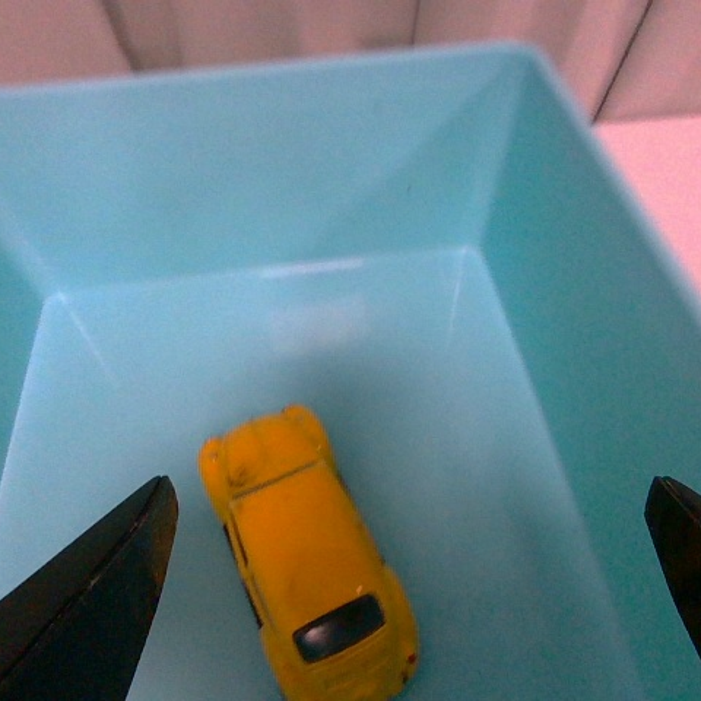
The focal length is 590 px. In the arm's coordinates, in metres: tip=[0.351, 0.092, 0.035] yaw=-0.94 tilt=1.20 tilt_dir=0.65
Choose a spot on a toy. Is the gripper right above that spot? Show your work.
Toy: at (308, 555)
Spot straight below the gripper: (387, 615)
Gap right in the picture ≈ -0.023 m
Gap up in the picture ≈ 0.016 m
Picture right, in the arm's axes = (cos(yaw), sin(yaw)) = (cos(-0.94), sin(-0.94)) = (0.590, -0.808)
Picture up, in the arm's axes = (-sin(yaw), cos(yaw)) = (0.808, 0.590)
Move = gap right × picture right + gap up × picture up = -0.023 × (0.590, -0.808) + 0.016 × (0.808, 0.590) = (-0.001, 0.028) m
Goal = tip + move = (0.351, 0.092) + (-0.001, 0.028) = (0.350, 0.120) m
Length of the move = √((-0.001)² + 0.028²) = 0.028 m
Lined up (within 0.02 m)? 0.028 ≥ 0.02, so no
